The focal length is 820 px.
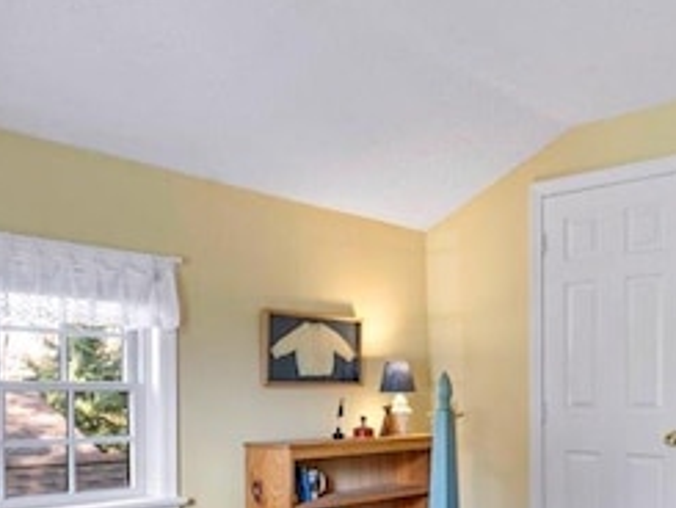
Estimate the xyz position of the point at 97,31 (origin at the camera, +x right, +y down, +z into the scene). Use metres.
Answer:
(-0.69, -0.63, 2.65)

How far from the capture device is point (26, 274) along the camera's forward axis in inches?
116

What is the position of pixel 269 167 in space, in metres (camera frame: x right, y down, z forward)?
(-0.27, -0.34, 3.51)

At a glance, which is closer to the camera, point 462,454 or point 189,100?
point 189,100

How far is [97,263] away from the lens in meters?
3.11

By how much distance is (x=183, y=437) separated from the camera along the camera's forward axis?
326 cm

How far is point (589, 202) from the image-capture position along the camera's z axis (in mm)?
3635

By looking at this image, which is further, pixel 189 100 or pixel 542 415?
pixel 542 415

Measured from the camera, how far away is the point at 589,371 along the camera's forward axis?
3.53 m

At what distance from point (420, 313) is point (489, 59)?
1539 millimetres

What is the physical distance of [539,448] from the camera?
365 centimetres

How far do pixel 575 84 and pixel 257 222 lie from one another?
142 cm

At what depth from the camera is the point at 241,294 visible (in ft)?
11.6

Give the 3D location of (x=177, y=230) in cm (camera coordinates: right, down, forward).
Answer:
(-61, -7, 338)

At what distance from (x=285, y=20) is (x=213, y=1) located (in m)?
0.23

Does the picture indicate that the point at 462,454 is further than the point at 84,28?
Yes

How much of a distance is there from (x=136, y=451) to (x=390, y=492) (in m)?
1.11

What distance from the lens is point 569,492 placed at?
352 cm

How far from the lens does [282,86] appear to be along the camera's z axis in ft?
9.99

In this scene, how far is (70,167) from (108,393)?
0.84 meters

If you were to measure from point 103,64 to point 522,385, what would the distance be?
2.21m
